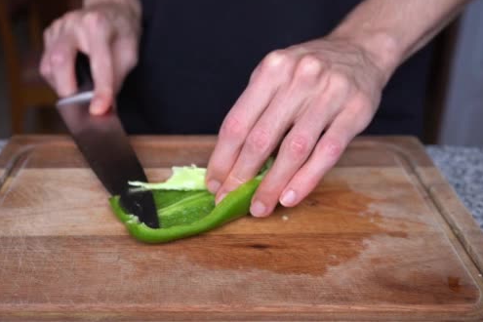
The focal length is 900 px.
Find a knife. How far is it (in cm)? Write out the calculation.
Pixel: (106, 147)
Edges: (77, 56), (151, 227)
Size in the image = √((151 − 77)² + (227 − 56)²) = 186 px
True size ≈ 18.1 cm
Distance = focal length × true size / size in the image = 900 × 18.1 / 186 = 87.6 cm
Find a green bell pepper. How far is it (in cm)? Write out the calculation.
Pixel: (187, 207)
Edges: (121, 221), (258, 185)
Size in the image = √((258 − 121)² + (221 − 185)²) = 142 px
True size ≈ 12.2 cm
Distance = focal length × true size / size in the image = 900 × 12.2 / 142 = 77.3 cm
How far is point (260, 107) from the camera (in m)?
0.756
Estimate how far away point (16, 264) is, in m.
0.710
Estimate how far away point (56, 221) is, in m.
0.765
